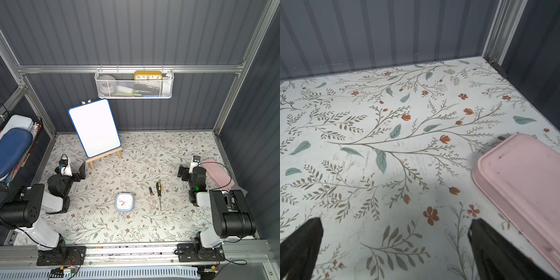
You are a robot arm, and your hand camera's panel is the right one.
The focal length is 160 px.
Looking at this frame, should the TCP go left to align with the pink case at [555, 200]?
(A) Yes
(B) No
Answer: (B) No
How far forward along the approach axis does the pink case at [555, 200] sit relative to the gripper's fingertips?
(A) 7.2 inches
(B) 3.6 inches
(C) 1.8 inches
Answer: (C) 1.8 inches
